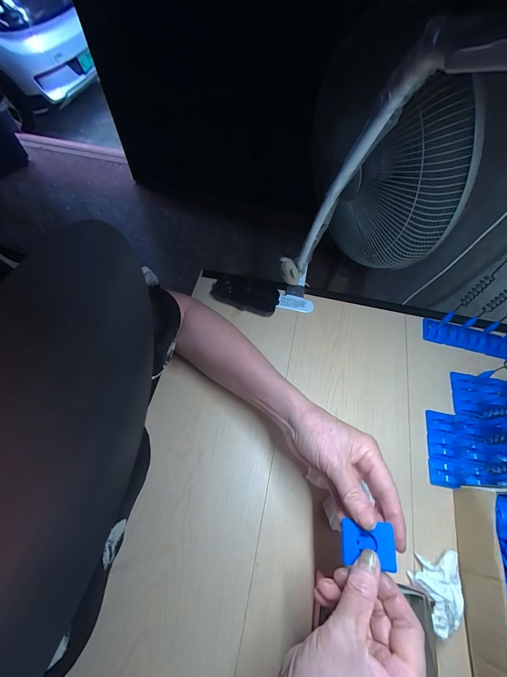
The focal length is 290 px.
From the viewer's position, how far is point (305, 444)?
304 mm

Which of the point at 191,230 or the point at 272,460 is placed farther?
the point at 191,230

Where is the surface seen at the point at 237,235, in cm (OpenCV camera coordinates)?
(-8.2, -54.6, 152.1)

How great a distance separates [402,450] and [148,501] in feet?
1.17

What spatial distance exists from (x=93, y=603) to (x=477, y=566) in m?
0.43

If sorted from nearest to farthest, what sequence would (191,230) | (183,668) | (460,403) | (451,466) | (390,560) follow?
(390,560)
(183,668)
(451,466)
(460,403)
(191,230)

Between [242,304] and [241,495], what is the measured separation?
29.1 centimetres

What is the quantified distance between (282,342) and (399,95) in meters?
0.33

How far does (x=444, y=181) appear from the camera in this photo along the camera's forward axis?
435 mm

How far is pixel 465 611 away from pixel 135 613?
1.215 ft

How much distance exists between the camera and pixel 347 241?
2.251ft

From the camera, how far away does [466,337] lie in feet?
1.61

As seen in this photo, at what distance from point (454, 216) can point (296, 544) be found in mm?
541

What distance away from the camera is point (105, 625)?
1.019 ft

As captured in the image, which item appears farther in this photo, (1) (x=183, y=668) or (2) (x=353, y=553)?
(1) (x=183, y=668)

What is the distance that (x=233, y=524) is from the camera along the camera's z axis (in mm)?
362

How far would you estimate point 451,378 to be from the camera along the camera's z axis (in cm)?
46.2

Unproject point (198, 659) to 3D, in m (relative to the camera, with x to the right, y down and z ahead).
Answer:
(-0.059, 0.346, 0.306)

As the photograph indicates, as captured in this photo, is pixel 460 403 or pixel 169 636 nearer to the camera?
pixel 169 636

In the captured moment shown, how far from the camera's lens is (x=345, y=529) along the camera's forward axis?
26.5 cm

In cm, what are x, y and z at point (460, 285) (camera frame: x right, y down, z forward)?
(50.3, -12.8, 68.7)

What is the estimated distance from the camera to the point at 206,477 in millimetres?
386

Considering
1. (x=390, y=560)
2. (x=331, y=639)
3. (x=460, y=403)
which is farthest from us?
(x=460, y=403)
